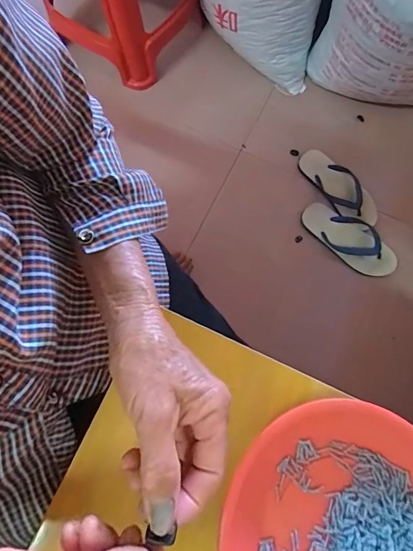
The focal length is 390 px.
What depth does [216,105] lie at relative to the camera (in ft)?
3.159

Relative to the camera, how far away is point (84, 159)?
1.130ft

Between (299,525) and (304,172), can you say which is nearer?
(299,525)

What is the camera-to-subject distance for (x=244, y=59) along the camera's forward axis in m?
0.935

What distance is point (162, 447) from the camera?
26.3cm

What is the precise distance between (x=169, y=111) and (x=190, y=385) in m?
0.877

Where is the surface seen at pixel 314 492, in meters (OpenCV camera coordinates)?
(0.092, 0.170, 0.361)

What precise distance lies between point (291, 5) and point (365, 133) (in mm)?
370

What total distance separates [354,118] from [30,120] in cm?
90.1

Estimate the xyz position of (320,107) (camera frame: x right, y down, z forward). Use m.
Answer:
(0.307, -0.459, 0.942)

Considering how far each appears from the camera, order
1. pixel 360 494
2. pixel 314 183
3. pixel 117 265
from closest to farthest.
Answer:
pixel 117 265, pixel 360 494, pixel 314 183

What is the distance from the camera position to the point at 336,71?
0.840 metres

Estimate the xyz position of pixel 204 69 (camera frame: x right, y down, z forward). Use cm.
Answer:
(-0.6, -57.5, 96.6)

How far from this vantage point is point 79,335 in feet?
1.239

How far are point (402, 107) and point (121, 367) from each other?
1.008m

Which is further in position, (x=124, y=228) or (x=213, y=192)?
(x=213, y=192)

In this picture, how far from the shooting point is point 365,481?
14.14 inches

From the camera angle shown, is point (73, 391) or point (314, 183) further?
point (314, 183)

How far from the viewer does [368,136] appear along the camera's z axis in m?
0.922

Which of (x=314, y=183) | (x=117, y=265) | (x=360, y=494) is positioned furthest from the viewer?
(x=314, y=183)

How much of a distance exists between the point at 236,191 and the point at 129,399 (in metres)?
0.760

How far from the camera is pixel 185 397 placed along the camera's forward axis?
0.282 meters

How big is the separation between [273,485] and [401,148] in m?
0.864
